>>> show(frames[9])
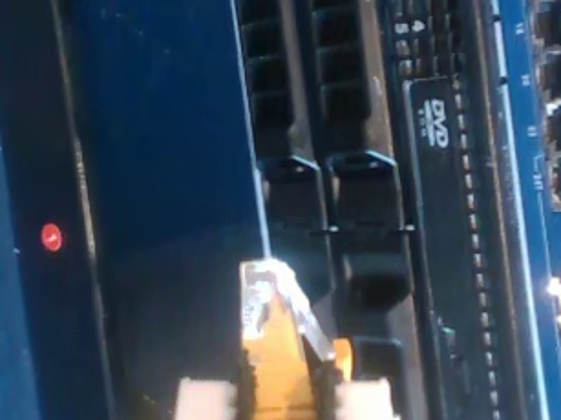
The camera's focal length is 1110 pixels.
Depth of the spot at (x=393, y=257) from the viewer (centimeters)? 32.6 cm
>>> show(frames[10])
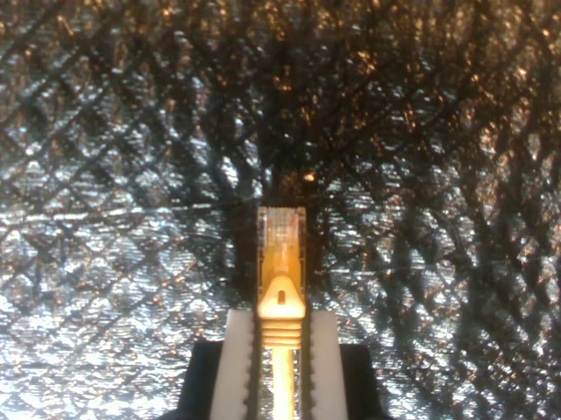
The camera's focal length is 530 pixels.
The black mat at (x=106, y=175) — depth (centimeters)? 12.1 cm
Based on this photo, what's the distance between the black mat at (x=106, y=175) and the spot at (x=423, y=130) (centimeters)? 7.3 cm
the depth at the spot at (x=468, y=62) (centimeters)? 11.7 cm
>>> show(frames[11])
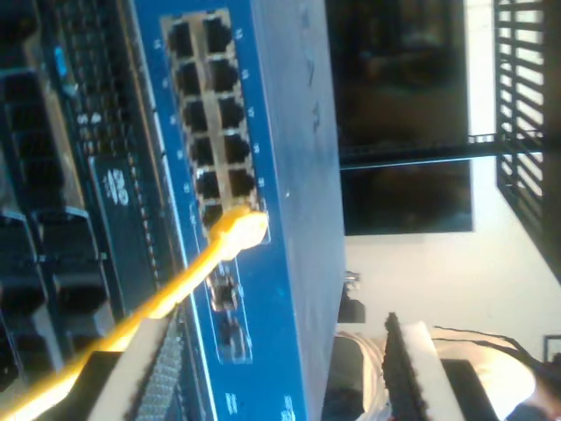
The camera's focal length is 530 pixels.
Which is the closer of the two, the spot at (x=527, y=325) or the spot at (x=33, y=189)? the spot at (x=33, y=189)
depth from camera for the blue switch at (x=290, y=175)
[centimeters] 23.2 cm
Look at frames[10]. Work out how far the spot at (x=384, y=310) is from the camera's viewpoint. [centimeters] 15.0 cm
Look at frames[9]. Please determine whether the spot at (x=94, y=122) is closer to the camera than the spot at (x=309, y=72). no
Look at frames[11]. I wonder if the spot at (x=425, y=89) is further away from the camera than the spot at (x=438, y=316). no
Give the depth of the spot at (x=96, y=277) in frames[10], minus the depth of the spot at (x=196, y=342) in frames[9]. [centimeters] -26.2 cm
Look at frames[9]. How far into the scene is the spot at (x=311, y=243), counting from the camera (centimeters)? 34.4 cm
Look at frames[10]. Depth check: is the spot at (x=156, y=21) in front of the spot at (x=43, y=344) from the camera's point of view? yes
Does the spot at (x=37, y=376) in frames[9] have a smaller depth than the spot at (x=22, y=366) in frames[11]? no
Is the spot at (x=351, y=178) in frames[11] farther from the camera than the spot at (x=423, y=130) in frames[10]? yes
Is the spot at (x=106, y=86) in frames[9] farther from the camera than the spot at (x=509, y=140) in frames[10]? yes
